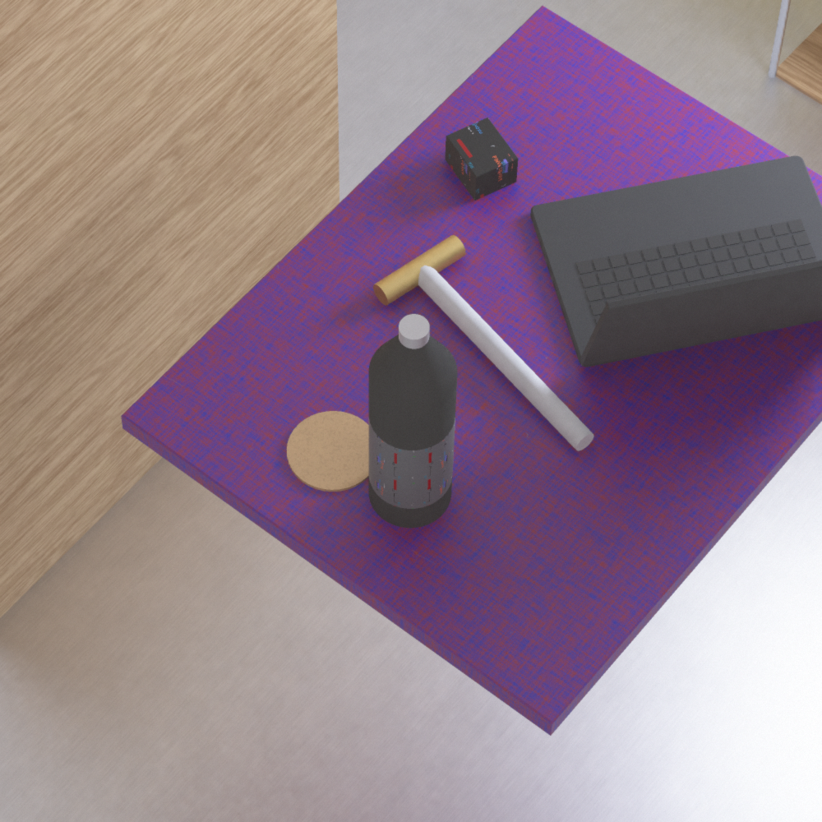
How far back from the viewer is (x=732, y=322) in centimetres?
301.7

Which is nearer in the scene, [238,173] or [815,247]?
[815,247]

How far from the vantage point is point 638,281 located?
310.1cm

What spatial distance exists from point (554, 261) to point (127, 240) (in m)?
0.677

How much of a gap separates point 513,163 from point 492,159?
2.4cm

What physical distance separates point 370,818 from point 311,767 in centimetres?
10.9

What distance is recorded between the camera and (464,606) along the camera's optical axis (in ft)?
9.492

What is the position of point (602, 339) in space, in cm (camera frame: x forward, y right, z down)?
(296.3, 20.3, -7.5)

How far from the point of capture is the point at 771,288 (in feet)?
9.588

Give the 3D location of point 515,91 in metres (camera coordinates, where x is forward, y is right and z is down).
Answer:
(3.261, 0.122, -0.372)

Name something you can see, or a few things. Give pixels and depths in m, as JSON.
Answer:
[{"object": "hammer", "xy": [480, 333], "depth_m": 3.047}, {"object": "coaster", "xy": [330, 451], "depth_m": 2.987}]

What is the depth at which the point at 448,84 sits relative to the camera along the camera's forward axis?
14.394 ft

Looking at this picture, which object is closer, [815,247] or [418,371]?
[418,371]

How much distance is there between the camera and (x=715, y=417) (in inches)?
118.98

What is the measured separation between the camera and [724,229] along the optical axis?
3142mm

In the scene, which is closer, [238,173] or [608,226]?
[608,226]

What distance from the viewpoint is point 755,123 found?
4.353 metres

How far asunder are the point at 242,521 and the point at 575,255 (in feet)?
3.254
